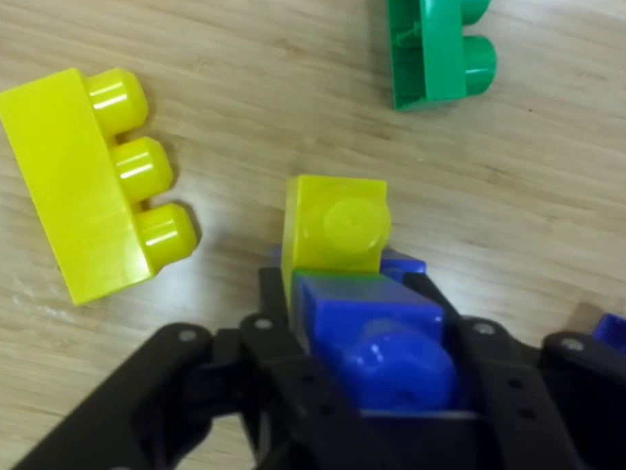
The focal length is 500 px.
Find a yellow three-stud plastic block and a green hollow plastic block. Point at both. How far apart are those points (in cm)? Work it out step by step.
Yellow three-stud plastic block: at (63, 187), depth ≈ 21.4 cm
Green hollow plastic block: at (442, 47), depth ≈ 21.1 cm
Difference in the image plane ≈ 17.1 cm
Depth difference = 21.4 - 21.1 = 0.3 cm
Straight-line distance = √(difference in the image plane² + depth difference²) = √(17.1² + 0.3²) = 17.1 cm
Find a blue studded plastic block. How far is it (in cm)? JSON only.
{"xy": [384, 342], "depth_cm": 11.9}
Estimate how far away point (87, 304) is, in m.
0.249
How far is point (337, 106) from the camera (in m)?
0.242
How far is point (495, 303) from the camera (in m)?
0.256
